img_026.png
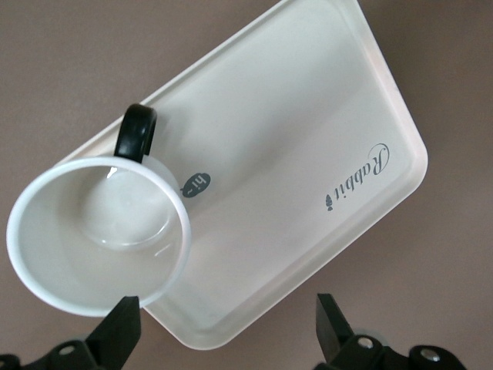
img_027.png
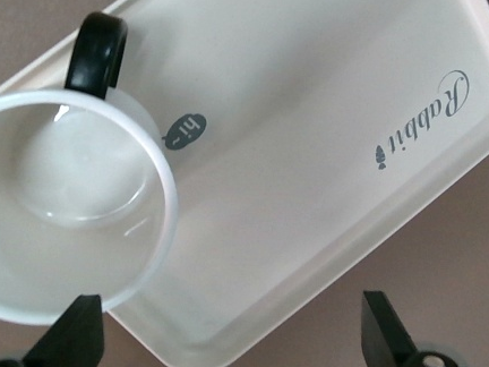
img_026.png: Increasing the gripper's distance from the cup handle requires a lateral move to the right.
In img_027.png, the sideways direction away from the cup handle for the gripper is right.
